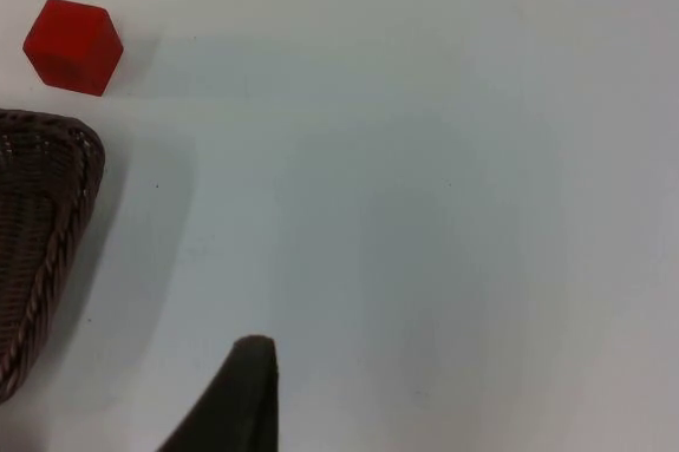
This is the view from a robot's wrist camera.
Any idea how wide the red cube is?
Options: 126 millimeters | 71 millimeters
71 millimeters
